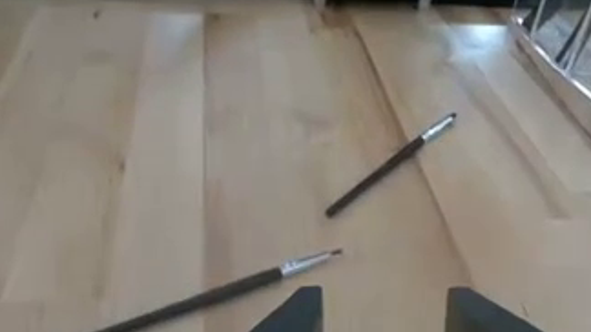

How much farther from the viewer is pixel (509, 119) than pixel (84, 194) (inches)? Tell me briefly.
4.0 in farther.
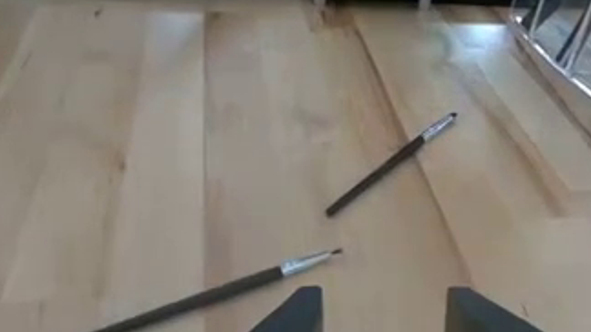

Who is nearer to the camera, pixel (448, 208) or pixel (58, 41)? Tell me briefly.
Closer: pixel (448, 208)
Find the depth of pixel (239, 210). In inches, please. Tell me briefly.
Roughly 13.3 in.
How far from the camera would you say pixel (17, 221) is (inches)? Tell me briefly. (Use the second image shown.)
12.5 in from the camera.
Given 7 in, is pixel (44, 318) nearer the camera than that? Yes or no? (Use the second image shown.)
no
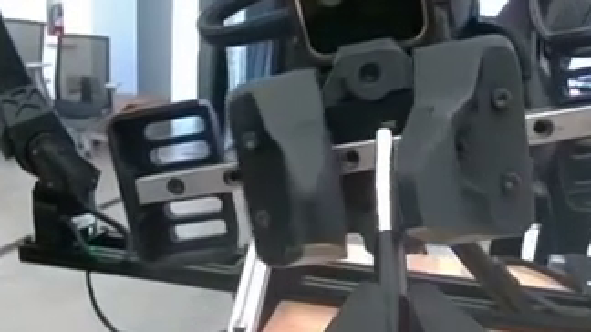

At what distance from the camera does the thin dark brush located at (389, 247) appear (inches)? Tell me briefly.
Maybe 4.4 in.
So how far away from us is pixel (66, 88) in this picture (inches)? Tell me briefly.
Depth: 181.6 in.
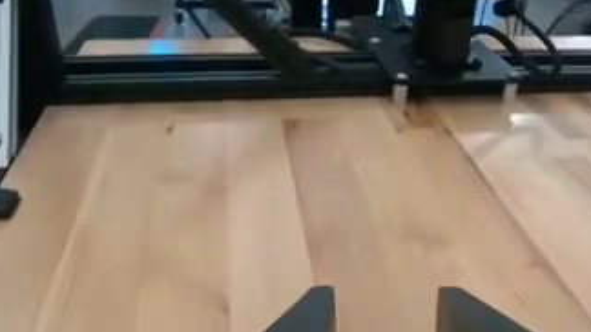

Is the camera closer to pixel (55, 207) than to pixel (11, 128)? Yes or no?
yes
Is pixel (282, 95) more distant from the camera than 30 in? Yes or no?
no
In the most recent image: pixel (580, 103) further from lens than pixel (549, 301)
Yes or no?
yes
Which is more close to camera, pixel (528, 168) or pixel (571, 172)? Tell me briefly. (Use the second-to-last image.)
pixel (528, 168)
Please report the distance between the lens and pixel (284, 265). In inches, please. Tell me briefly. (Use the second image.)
About 11.9 in from the camera.
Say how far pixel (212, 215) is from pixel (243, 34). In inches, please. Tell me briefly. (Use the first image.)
It's about 9.3 in.
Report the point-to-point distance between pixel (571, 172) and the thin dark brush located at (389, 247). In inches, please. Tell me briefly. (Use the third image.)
My estimate is 4.3 in.
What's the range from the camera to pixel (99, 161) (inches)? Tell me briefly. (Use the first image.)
The depth is 14.4 in.
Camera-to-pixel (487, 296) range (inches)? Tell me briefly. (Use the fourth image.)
Around 12.1 in.
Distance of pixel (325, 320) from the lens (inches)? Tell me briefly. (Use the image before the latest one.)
I'd say 20.8 in.
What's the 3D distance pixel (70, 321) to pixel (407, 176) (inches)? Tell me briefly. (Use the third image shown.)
89.7 in or so.
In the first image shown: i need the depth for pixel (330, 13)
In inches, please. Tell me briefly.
It's about 22.4 in away.
